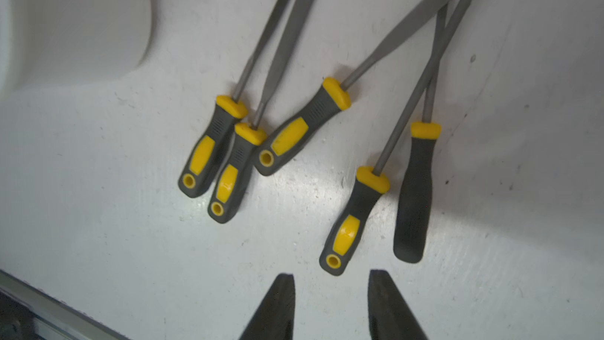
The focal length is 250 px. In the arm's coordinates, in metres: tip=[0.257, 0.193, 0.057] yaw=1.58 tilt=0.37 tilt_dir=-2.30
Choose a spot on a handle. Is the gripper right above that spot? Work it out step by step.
Handle: at (370, 185)
Spot straight below the gripper: (336, 231)
Error right in the picture ≈ 0.015 m
Error up in the picture ≈ 0.025 m
Picture right, in the arm's axes = (cos(yaw), sin(yaw)) = (cos(1.58), sin(1.58)) = (-0.009, 1.000)
Picture up, in the arm's axes = (-sin(yaw), cos(yaw)) = (-1.000, -0.009)
Move = error right × picture right + error up × picture up = 0.015 × (-0.009, 1.000) + 0.025 × (-1.000, -0.009) = (-0.025, 0.015) m
Goal = tip + move = (0.257, 0.193) + (-0.025, 0.015) = (0.232, 0.208) m
Distance to move = √((-0.025)² + 0.015²) = 0.029 m
Lined up (within 0.02 m)? 0.029 ≥ 0.02, so no
